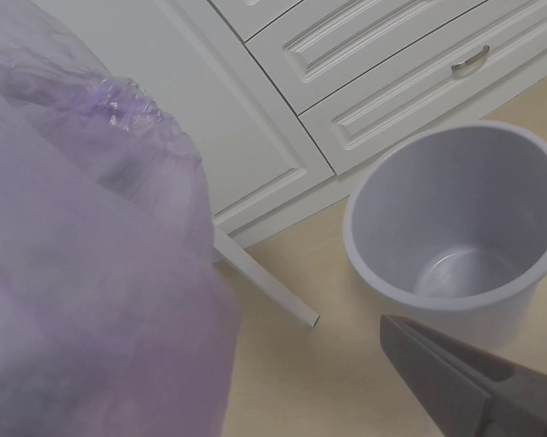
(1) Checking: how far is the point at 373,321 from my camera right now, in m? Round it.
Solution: approximately 0.44 meters
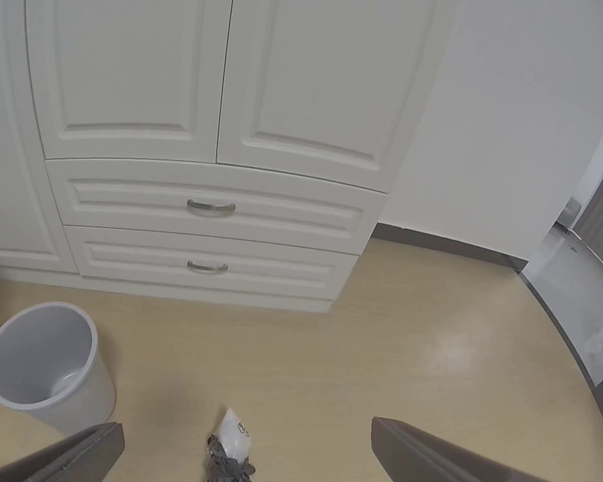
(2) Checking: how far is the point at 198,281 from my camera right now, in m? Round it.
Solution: approximately 0.72 meters
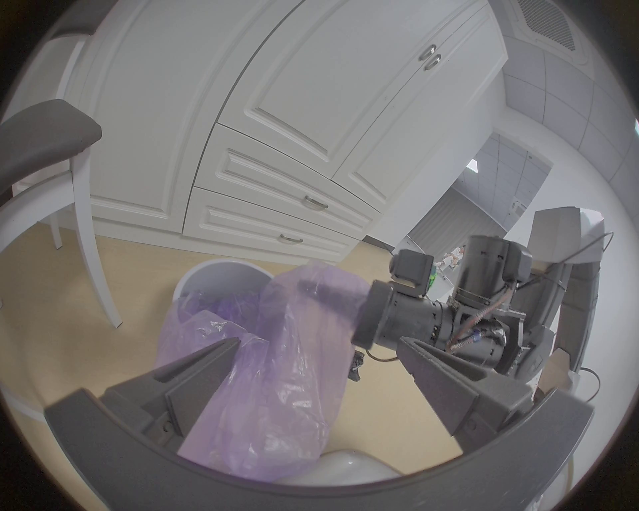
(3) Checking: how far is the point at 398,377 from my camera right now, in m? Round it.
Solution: approximately 0.68 meters
